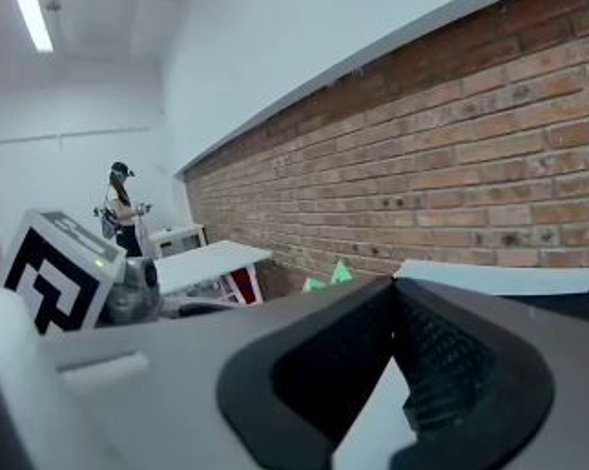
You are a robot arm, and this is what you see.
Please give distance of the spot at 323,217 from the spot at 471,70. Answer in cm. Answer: ~85.4cm
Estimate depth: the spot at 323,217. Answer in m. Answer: ~1.220m
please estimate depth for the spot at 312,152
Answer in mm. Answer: ~1139mm
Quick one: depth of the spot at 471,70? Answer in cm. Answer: ~47.4cm
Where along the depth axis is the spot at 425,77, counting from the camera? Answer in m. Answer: ~0.588m
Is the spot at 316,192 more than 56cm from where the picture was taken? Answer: yes
